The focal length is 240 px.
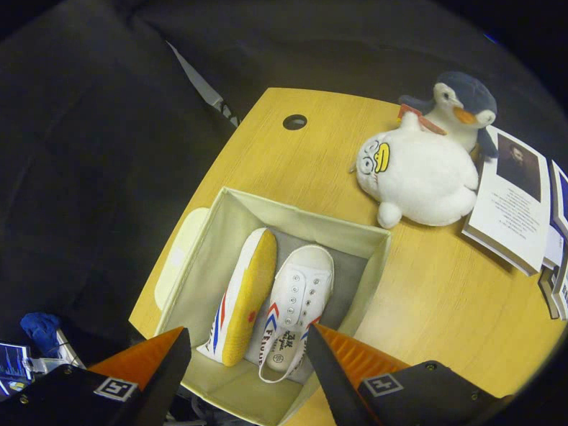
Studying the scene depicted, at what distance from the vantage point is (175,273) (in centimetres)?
45.5

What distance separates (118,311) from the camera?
0.79 meters

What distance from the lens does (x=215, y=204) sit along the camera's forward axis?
27.0 centimetres

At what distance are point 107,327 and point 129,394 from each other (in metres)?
1.16

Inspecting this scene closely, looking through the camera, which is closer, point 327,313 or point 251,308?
point 251,308

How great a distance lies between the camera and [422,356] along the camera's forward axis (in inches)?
10.07

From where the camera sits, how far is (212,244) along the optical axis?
0.28 metres

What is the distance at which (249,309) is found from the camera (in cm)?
28.4

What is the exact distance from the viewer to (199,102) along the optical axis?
2.690 ft

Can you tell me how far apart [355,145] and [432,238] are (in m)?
0.25

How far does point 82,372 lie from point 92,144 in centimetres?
77.8

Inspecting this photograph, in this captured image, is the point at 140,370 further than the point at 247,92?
No

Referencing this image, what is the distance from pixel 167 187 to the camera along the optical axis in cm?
84.6

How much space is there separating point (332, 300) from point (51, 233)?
830 millimetres

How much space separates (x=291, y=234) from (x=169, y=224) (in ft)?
2.37

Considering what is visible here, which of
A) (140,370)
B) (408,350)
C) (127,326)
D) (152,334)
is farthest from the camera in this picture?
(127,326)

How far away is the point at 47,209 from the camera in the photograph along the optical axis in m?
0.45

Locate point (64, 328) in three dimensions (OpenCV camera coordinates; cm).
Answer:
(-89.6, 52.7, 53.3)

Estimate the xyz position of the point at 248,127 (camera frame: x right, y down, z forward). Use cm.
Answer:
(-8.4, -25.9, 58.0)

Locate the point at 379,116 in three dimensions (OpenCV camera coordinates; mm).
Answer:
(224, -255, 471)

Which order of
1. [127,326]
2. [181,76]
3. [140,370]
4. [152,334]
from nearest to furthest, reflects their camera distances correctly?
[140,370]
[152,334]
[181,76]
[127,326]

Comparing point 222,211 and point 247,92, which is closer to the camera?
point 222,211

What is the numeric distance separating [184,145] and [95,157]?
0.36 meters
